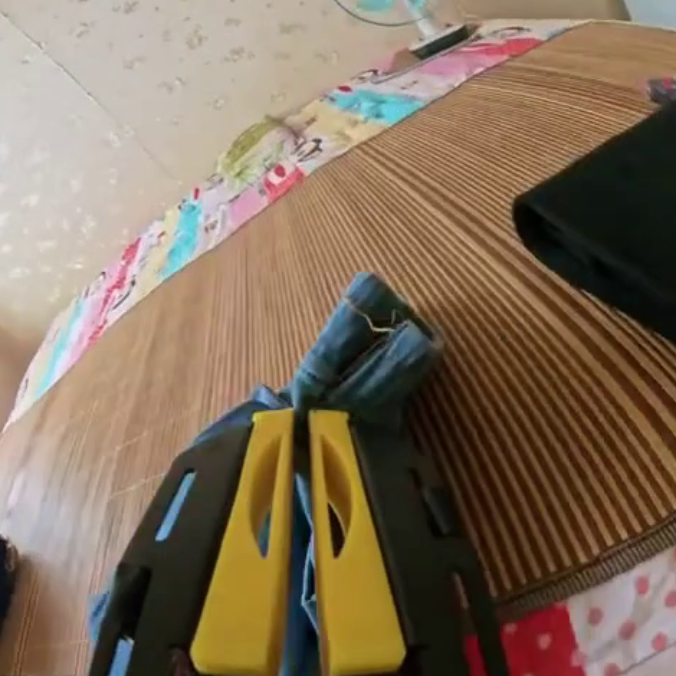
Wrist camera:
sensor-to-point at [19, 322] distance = 7 feet.
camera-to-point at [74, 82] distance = 5 feet.
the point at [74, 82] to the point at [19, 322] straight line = 5 feet.
